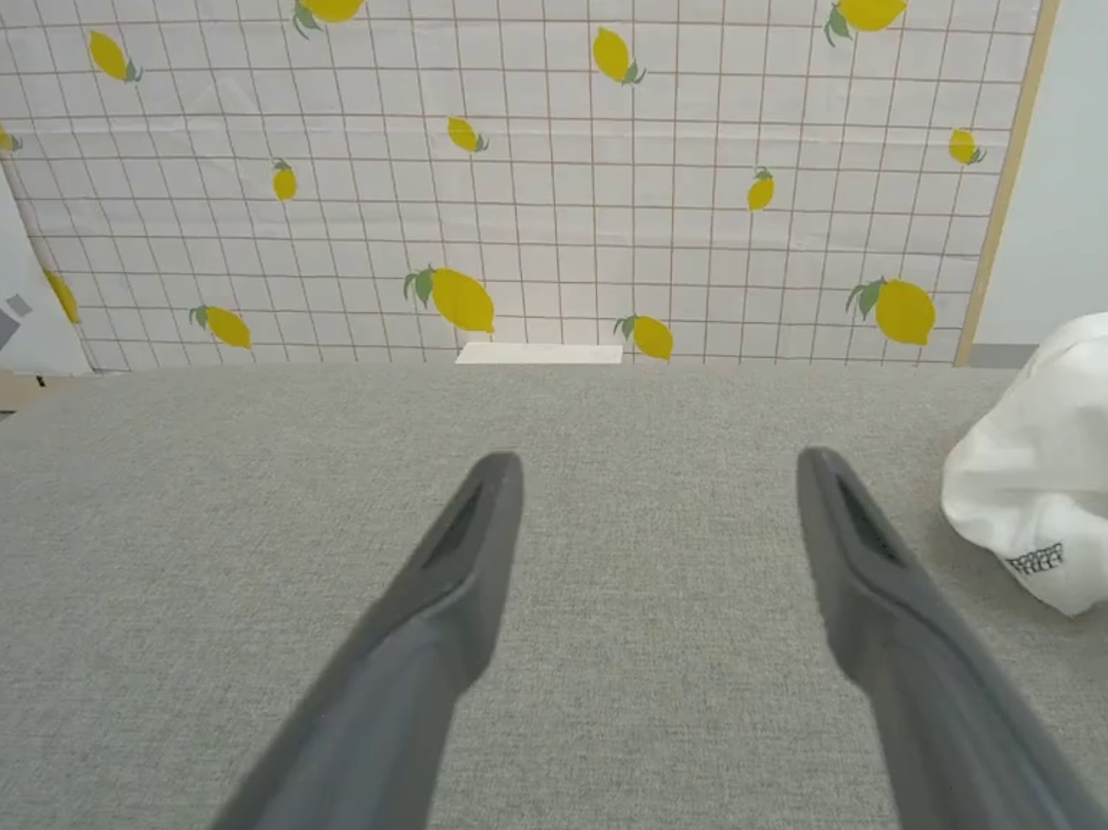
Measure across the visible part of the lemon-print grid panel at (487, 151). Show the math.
True size ≈ 125.0 cm
Edges: (6, 156), (1013, 147)
Apparent size = √((1013 − 6)² + (156 − 147)²) = 1007 px
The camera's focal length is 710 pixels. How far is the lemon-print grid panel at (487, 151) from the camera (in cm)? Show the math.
Distance = focal length × true size / apparent size = 710 × 125.0 / 1007 = 88.1 cm
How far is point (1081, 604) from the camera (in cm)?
24.9
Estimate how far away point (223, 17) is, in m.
0.789
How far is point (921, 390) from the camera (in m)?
0.407
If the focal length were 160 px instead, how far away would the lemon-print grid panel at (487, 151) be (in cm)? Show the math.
Distance = focal length × true size / apparent size = 160 × 125.0 / 1007 = 19.9 cm
